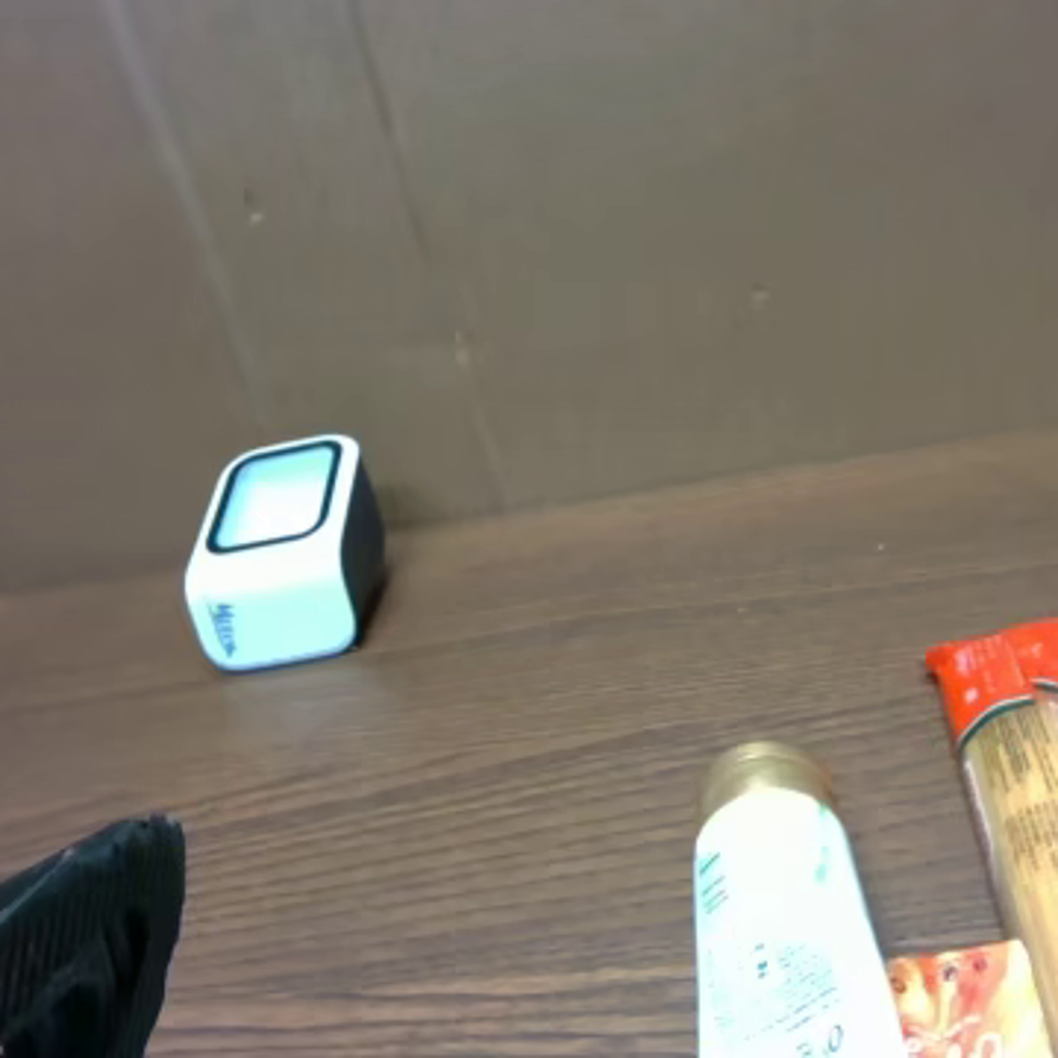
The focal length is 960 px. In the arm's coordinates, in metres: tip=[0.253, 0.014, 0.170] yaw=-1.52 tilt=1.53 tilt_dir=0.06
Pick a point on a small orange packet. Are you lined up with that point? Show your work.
Small orange packet: pixel (968, 1003)
Spot straight below the gripper: below the picture
Gap right in the picture ≈ 0.053 m
Gap up in the picture ≈ 0.089 m
Picture right, in the arm's axes = (cos(yaw), sin(yaw)) = (cos(-1.52), sin(-1.52)) = (0.051, -0.999)
Picture up, in the arm's axes = (-sin(yaw), cos(yaw)) = (0.999, 0.051)
Move = gap right · picture right + gap up · picture up = 0.053 · (0.051, -0.999) + 0.089 · (0.999, 0.051) = (0.092, -0.048) m
Goal = tip + move = (0.253, 0.014) + (0.092, -0.048) = (0.345, -0.034) m
Distance to move = √(0.092² + (-0.048)²) = 0.104 m
Lined up (within 0.02 m)? 0.104 ≥ 0.02, so no
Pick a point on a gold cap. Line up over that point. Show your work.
Gold cap: pixel (765, 774)
Spot straight below the gripper: below the picture
Gap right in the picture ≈ 0.012 m
Gap up in the picture ≈ 0.160 m
Picture right, in the arm's axes = (cos(yaw), sin(yaw)) = (cos(-1.52), sin(-1.52)) = (0.051, -0.999)
Picture up, in the arm's axes = (-sin(yaw), cos(yaw)) = (0.999, 0.051)
Move = gap right · picture right + gap up · picture up = 0.012 · (0.051, -0.999) + 0.160 · (0.999, 0.051) = (0.160, -0.004) m
Goal = tip + move = (0.253, 0.014) + (0.160, -0.004) = (0.413, 0.010) m
Distance to move = √(0.160² + (-0.004)²) = 0.160 m
Already lined up (within 0.02 m)? 0.160 ≥ 0.02, so no
